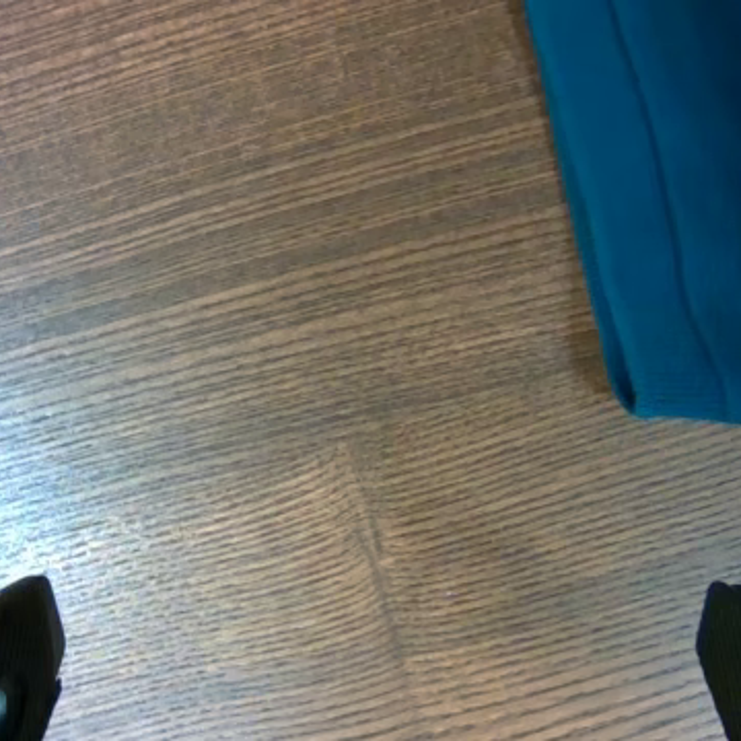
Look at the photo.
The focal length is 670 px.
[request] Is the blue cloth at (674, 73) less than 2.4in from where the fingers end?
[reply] no
